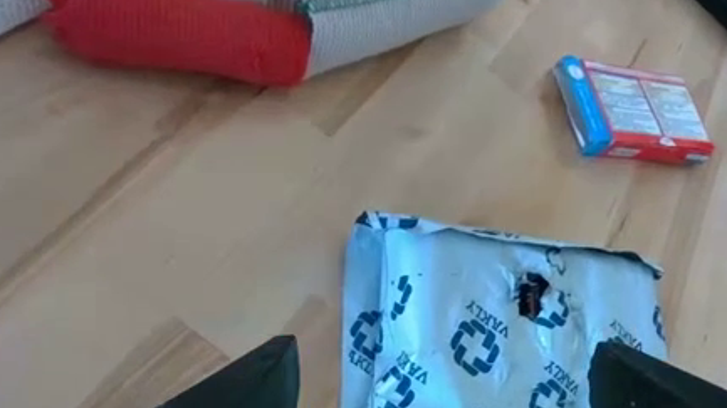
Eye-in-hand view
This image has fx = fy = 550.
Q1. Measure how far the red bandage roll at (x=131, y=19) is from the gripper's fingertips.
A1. 23.9 centimeters.

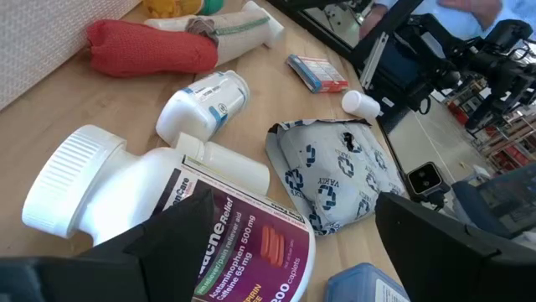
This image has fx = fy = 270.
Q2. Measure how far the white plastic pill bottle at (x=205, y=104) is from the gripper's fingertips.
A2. 13.2 centimeters.

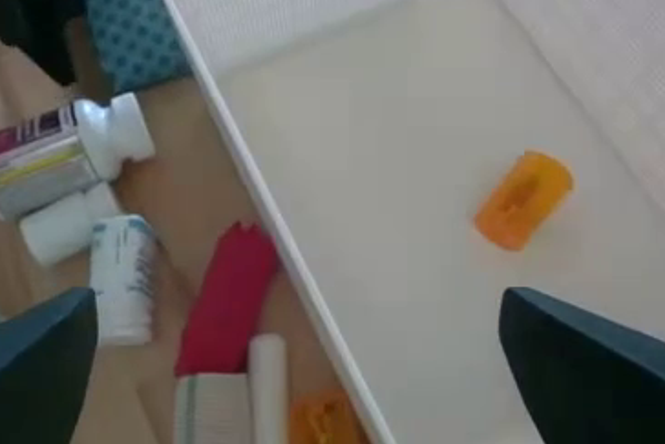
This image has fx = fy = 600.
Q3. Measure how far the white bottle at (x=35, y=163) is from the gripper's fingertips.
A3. 36.4 centimeters.

